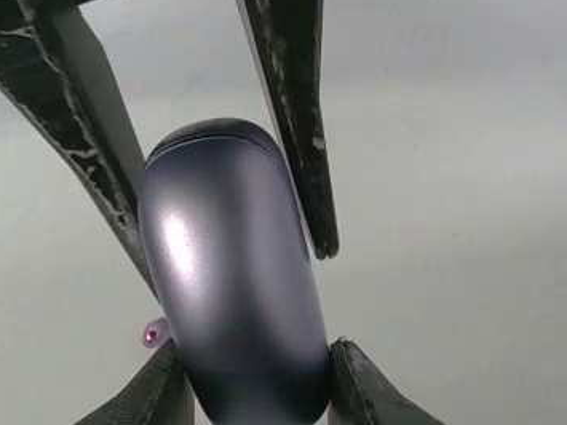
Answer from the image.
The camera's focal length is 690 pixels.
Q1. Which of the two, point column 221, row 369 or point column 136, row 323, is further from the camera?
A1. It would be point column 136, row 323.

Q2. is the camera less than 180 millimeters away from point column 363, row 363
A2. Yes

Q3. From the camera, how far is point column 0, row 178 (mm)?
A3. Close to 486 millimeters.

